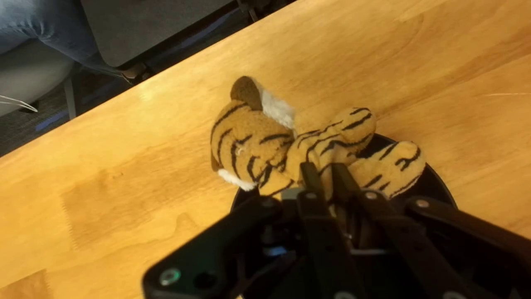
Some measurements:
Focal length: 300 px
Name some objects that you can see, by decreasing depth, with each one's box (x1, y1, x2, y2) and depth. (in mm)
1. gray chair: [0, 41, 76, 119]; 795 mm
2. black bowl: [231, 134, 457, 211]; 222 mm

